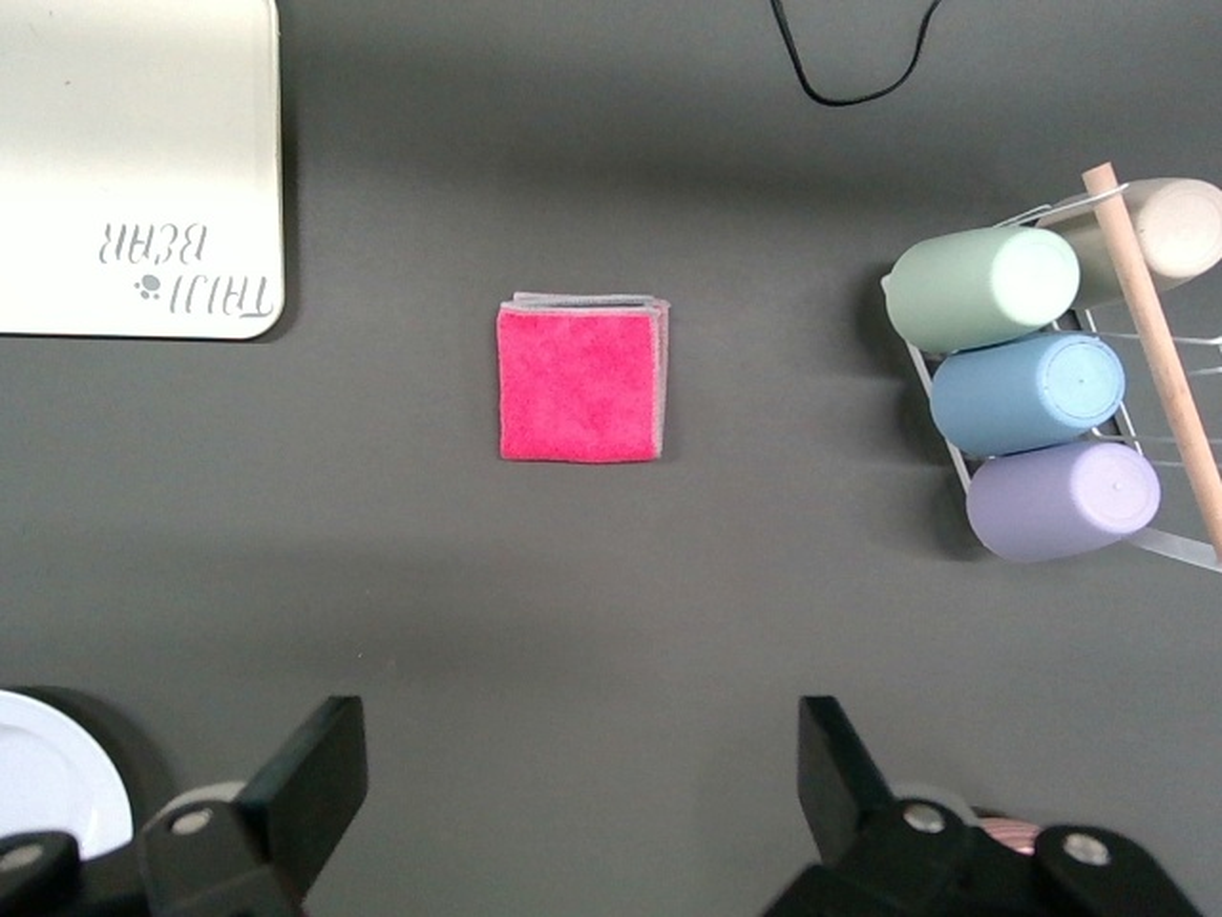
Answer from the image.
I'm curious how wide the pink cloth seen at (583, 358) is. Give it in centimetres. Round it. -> 12 cm
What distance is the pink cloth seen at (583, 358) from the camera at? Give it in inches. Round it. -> Roughly 21 in from the viewpoint.
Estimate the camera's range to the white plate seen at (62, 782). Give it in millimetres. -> Close to 585 mm.
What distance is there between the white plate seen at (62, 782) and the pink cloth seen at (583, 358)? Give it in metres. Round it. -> Close to 0.54 m.
